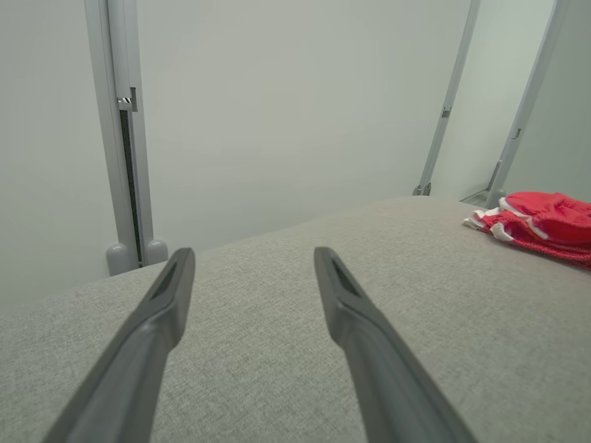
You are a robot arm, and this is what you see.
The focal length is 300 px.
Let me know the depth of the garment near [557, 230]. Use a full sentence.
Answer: The distance between the lens and the garment near [557, 230] is 344 mm.
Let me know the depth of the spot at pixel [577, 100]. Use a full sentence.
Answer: The distance between the lens and the spot at pixel [577, 100] is 995 mm.
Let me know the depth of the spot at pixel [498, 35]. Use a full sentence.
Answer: The distance between the lens and the spot at pixel [498, 35] is 1118 mm.
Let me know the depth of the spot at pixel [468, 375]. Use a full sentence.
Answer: The distance between the lens and the spot at pixel [468, 375] is 176 mm.
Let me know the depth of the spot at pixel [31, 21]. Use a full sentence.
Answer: The distance between the lens and the spot at pixel [31, 21] is 341 mm.
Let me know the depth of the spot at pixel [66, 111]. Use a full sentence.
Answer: The distance between the lens and the spot at pixel [66, 111] is 400 mm.
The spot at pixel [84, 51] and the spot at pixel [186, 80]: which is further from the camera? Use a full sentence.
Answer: Comparing the spot at pixel [186, 80] and the spot at pixel [84, 51], the more distant object is the spot at pixel [186, 80].
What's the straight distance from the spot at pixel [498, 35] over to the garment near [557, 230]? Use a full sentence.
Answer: The 3D distance between the spot at pixel [498, 35] and the garment near [557, 230] comes to 1097 mm.
